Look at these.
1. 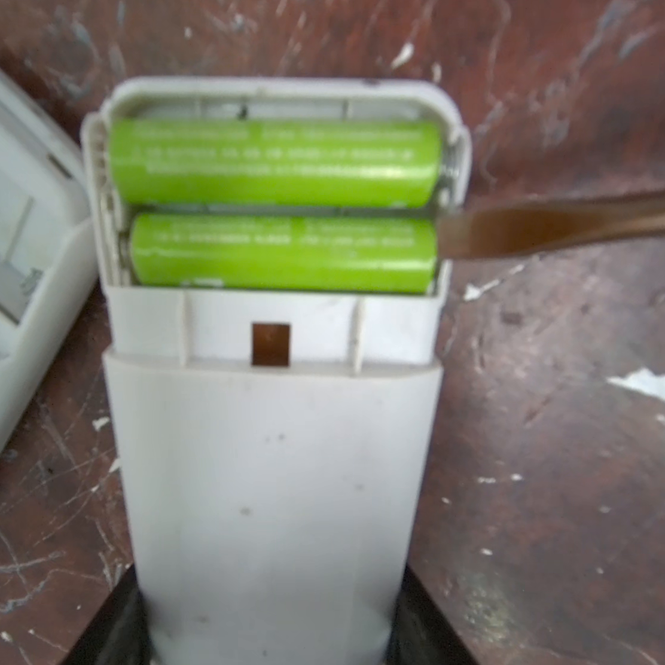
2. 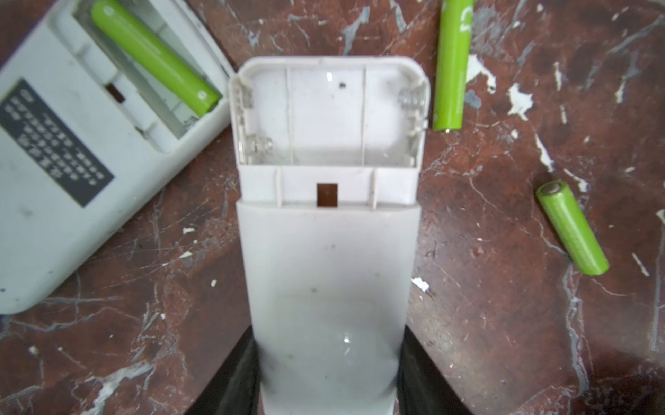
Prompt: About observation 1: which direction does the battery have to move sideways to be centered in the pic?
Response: Right.

